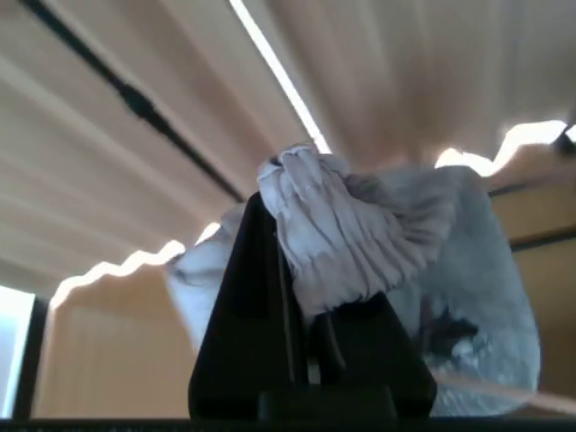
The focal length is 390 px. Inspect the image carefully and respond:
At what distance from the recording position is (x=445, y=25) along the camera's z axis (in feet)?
2.56

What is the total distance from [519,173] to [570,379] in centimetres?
53.2

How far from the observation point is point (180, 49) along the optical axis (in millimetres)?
744

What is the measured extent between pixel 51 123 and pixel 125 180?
0.27 metres

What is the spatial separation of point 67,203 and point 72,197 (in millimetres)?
40

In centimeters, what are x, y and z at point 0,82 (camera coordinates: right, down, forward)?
(-56.9, -26.6, 73.7)

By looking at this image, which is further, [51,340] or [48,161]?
[51,340]

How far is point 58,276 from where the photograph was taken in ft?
4.98

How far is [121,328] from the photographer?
1518mm

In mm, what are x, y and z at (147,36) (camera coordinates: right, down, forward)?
(-253, -322, 689)

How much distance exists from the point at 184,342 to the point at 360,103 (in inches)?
38.93

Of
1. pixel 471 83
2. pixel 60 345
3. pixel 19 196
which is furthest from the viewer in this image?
pixel 60 345

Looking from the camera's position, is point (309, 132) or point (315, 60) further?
point (309, 132)

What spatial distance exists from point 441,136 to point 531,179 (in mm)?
283

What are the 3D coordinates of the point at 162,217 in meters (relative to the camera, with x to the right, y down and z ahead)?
(-0.417, 0.005, 1.283)

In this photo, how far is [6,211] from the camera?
109.3 cm

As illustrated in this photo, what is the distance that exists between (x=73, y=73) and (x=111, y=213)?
22.13 inches

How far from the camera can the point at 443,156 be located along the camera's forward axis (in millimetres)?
1172

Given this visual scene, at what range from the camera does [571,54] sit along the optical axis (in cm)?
88.7

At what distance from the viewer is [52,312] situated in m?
1.71

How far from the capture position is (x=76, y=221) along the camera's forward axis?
1217 mm

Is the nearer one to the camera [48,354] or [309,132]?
[309,132]

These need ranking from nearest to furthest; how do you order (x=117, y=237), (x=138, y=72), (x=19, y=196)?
(x=138, y=72), (x=19, y=196), (x=117, y=237)
